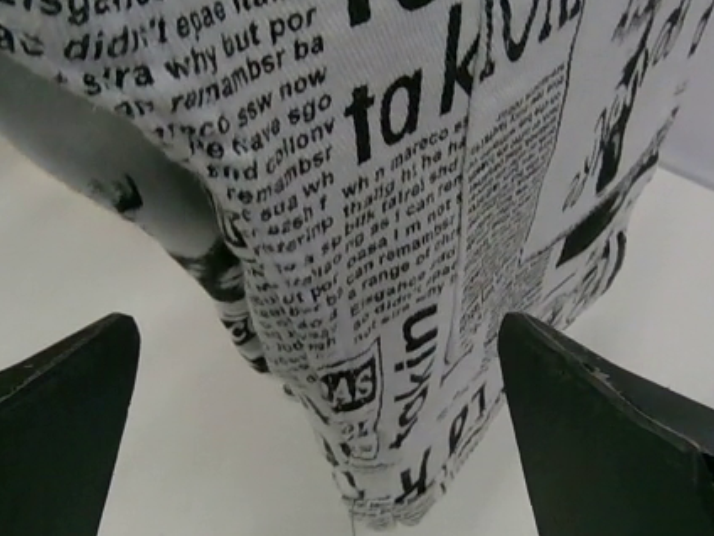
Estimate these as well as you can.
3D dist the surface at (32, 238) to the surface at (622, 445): 48 centimeters.
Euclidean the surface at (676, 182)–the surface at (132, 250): 47 centimeters.
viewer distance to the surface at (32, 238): 48 centimeters.
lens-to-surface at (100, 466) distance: 12 centimeters.
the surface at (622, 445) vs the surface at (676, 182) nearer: The surface at (622, 445).
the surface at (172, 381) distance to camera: 42 centimeters.
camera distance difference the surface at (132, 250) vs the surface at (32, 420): 39 centimeters.
